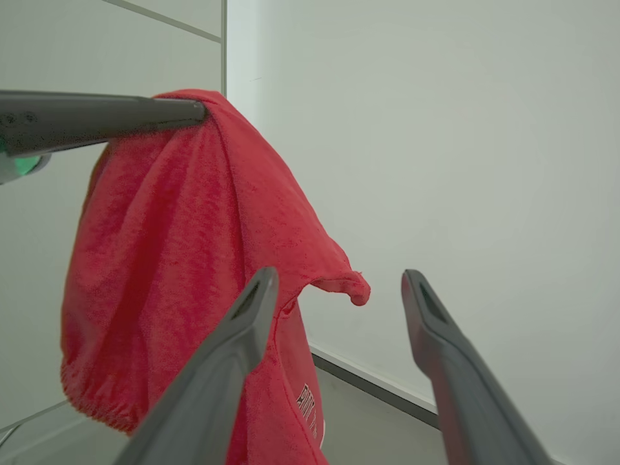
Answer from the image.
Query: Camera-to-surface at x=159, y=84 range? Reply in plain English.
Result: 83.8 centimeters or so.
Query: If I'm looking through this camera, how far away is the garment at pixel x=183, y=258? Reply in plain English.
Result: Roughly 15.6 centimeters from the viewpoint.
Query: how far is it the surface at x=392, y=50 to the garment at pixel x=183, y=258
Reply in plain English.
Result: ~72.4 centimeters
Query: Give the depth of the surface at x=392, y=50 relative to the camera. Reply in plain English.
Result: Estimated at 70.2 centimeters.
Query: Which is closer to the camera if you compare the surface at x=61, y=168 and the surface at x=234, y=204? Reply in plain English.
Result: It looks like the surface at x=234, y=204 is nearer.
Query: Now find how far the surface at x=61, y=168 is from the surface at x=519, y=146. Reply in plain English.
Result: roughly 89.9 centimeters
